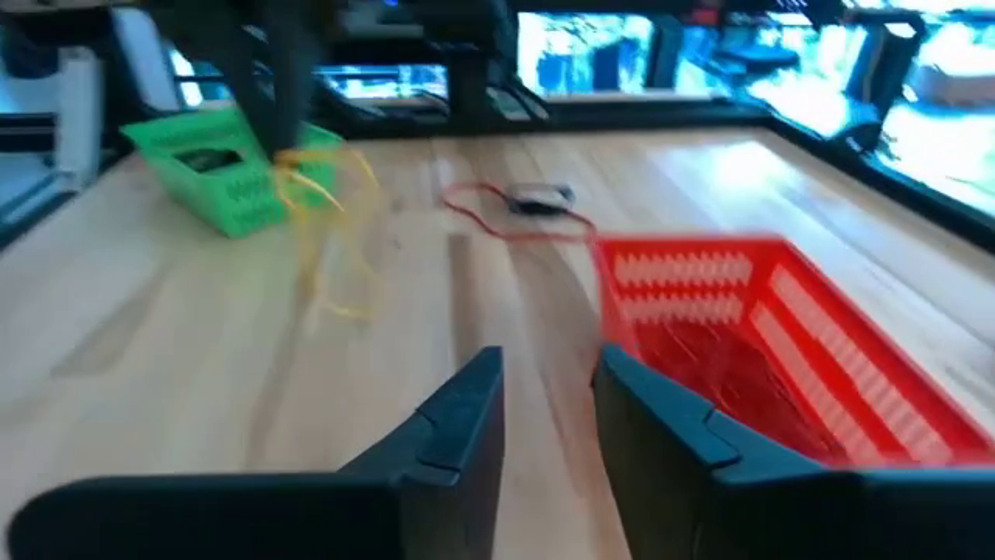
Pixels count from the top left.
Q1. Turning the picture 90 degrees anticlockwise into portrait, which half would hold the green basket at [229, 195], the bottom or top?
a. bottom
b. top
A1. a

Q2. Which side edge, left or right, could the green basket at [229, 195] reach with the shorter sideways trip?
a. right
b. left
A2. b

